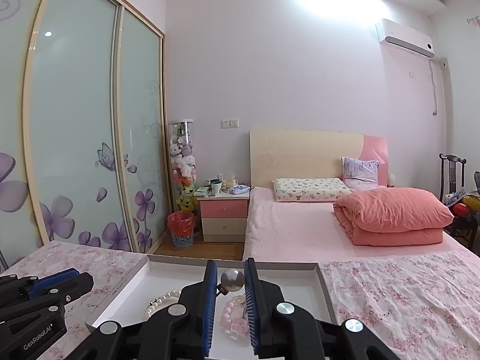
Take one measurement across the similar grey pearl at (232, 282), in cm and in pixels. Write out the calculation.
Actual span ≈ 1.3 cm
Edge pixels: (232, 269), (232, 292)
Span in the image = 292 - 269 = 23 px
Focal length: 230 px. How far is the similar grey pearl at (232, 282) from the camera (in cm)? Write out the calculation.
Depth = focal length × actual span / span in the image = 230 × 1.3 / 23 = 13.0 cm
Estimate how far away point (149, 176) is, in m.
1.93
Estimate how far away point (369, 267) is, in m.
0.38
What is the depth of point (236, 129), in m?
2.14
